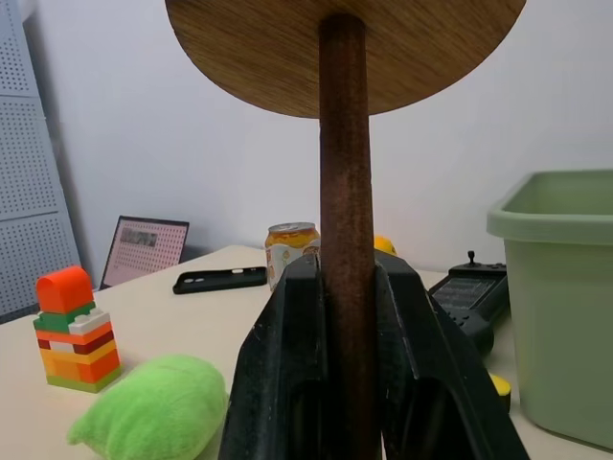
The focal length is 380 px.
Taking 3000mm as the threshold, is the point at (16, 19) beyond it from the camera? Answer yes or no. no
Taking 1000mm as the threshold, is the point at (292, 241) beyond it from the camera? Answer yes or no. no
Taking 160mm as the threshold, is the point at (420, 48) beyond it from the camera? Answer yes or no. no
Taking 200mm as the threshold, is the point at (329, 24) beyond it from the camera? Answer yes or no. no
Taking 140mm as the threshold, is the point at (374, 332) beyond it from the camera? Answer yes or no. no
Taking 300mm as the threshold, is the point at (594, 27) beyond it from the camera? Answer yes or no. yes
